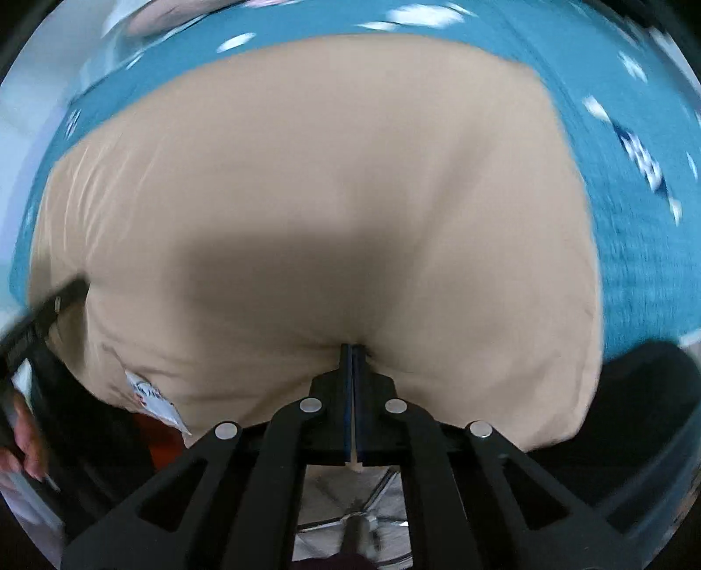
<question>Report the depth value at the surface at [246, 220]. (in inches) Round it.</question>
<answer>4 inches</answer>
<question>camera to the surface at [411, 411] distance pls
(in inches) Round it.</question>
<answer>3 inches</answer>
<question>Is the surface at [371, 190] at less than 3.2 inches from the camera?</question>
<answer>Nope</answer>
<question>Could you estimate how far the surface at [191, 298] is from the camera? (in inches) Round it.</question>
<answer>5 inches</answer>
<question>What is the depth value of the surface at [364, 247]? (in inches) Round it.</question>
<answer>4 inches</answer>
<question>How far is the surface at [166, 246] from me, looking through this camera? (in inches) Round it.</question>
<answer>5 inches</answer>
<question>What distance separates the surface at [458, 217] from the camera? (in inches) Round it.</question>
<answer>4 inches</answer>
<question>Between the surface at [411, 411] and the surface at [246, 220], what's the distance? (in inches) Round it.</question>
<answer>4 inches</answer>
